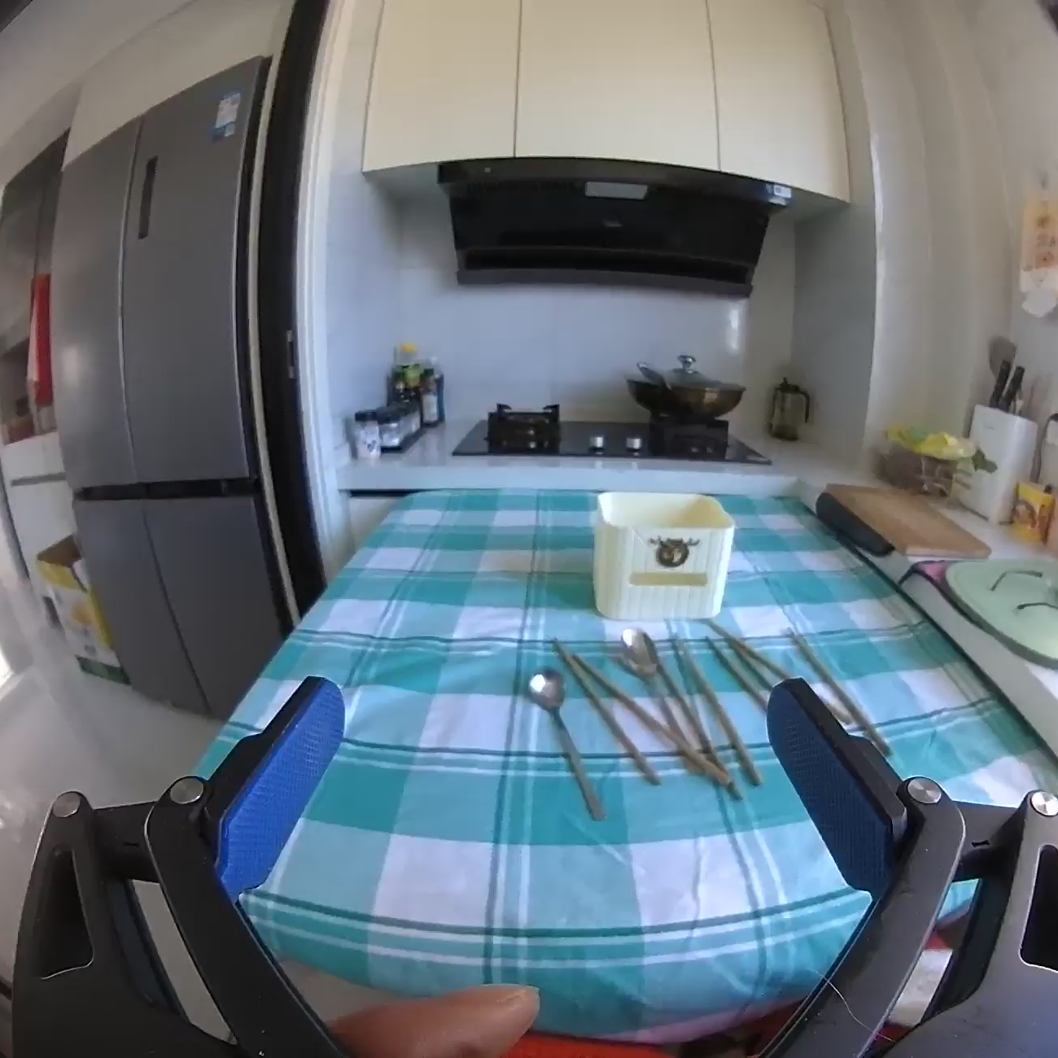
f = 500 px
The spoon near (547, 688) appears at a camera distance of 47.3 cm.
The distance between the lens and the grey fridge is 82.4 cm.
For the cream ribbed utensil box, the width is 16.3 cm.
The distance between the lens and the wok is 114.4 cm.
